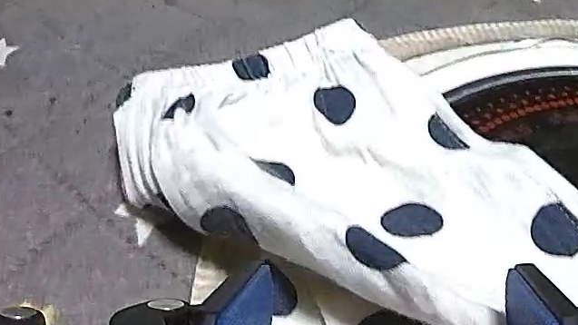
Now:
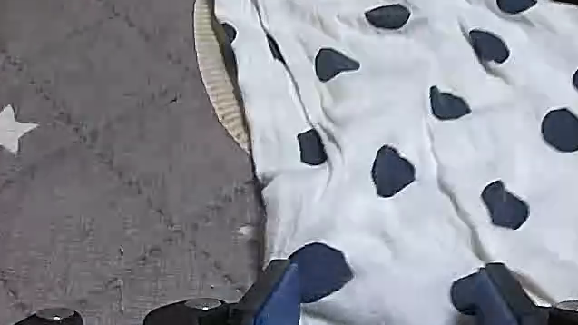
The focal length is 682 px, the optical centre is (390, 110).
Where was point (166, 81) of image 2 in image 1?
out of view
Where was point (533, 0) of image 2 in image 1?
out of view
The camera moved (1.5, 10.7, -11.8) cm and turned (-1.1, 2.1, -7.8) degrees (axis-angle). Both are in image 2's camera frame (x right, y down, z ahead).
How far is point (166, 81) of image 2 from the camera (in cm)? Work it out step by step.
In image 1: out of view, so can't triangulate
Depth: about 24.8 cm
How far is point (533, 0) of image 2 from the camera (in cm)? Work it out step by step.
In image 1: out of view, so can't triangulate
Depth: about 34.4 cm
